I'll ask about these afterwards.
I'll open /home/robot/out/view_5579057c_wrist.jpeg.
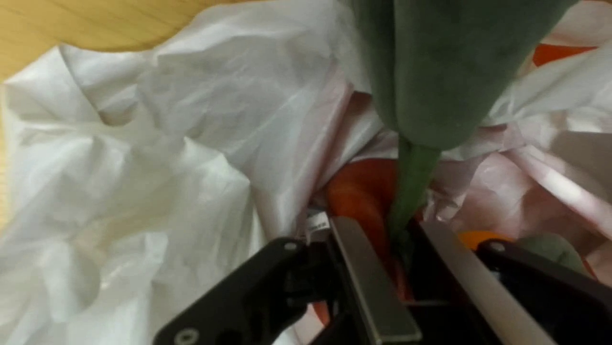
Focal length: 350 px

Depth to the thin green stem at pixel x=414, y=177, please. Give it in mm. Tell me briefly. Its depth is about 121 millimeters.
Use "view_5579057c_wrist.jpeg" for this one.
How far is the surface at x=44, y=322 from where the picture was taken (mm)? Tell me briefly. Looks like 165 millimeters.
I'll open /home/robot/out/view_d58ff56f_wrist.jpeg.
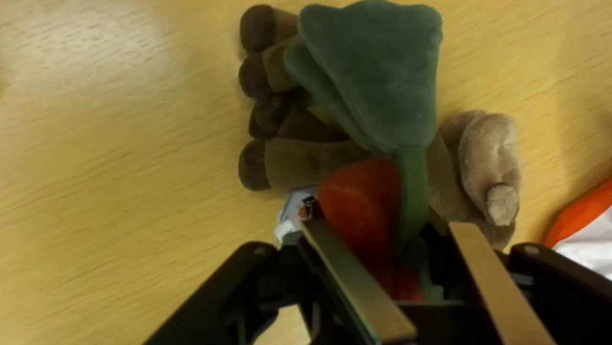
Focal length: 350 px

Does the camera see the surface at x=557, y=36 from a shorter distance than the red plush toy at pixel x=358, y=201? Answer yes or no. No.
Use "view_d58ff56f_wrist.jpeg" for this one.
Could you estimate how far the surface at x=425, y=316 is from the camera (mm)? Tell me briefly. Roughly 88 millimeters from the viewpoint.
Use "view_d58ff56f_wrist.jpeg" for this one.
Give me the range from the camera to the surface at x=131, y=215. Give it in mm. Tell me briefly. Looks like 224 millimeters.
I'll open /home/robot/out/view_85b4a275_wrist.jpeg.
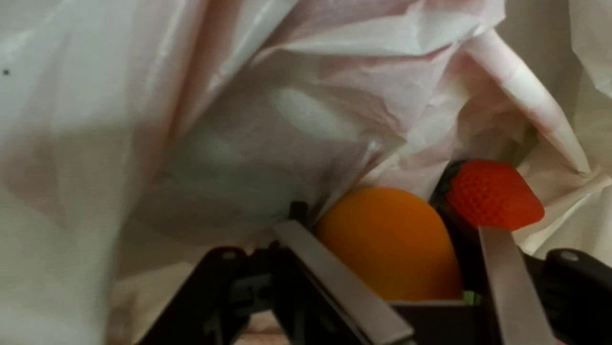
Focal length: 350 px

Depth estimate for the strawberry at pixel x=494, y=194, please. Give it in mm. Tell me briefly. Roughly 174 millimeters.
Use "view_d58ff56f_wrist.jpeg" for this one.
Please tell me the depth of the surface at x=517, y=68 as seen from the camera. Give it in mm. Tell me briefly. Close to 262 millimeters.
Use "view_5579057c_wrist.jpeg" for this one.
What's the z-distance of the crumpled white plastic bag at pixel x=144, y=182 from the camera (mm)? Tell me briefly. I'd estimate 156 millimeters.
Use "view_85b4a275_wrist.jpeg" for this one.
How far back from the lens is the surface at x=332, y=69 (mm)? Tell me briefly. It's roughly 118 millimeters from the lens.
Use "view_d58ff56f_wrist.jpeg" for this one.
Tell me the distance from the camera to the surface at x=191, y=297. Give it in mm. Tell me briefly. Roughly 92 millimeters from the viewpoint.
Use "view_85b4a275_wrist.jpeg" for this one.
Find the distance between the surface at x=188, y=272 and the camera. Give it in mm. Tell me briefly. It's 154 millimeters away.
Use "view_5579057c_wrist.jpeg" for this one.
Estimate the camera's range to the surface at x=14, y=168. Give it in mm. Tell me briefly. I'd estimate 145 millimeters.
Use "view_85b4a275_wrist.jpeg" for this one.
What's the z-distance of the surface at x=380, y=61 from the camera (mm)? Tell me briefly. It's about 116 millimeters away.
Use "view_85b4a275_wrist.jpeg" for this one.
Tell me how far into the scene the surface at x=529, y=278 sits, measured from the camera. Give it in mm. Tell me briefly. I'd estimate 96 millimeters.
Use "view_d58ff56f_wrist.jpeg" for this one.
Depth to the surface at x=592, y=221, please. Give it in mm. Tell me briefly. Somewhere near 272 millimeters.
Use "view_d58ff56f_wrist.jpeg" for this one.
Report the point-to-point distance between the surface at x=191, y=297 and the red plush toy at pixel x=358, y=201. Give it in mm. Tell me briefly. Looks like 66 millimeters.
